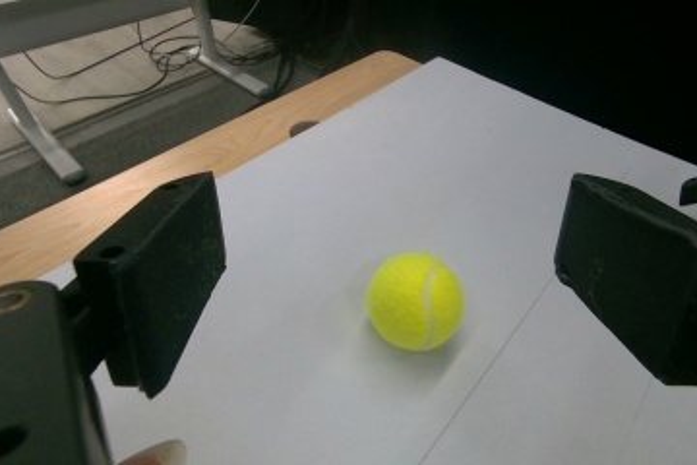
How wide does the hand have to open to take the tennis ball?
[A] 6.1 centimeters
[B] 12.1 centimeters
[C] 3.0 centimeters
A
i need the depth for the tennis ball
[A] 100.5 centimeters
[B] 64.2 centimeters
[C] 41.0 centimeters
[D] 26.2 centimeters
D
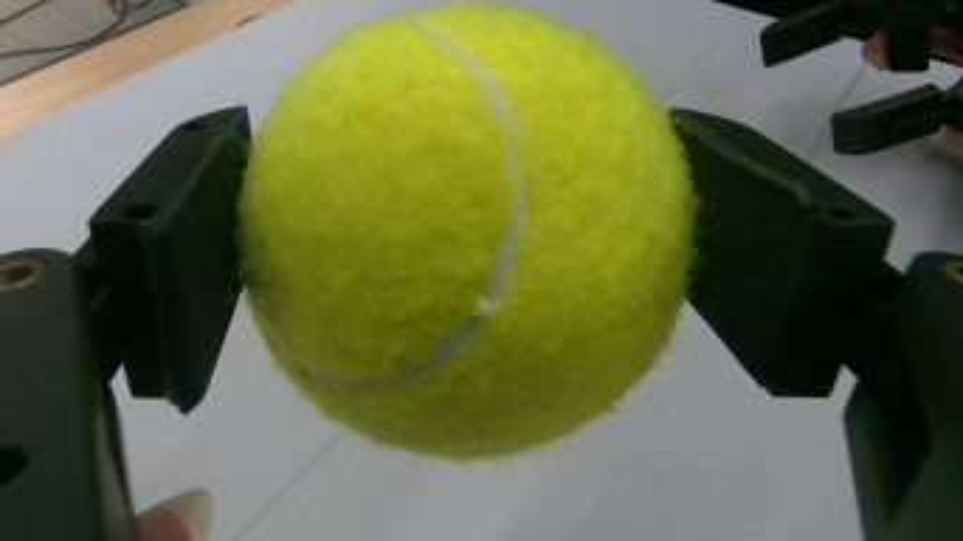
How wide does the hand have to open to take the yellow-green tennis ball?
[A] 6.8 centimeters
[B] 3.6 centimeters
A
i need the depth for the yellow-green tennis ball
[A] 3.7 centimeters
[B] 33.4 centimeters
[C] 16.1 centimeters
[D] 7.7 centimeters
D
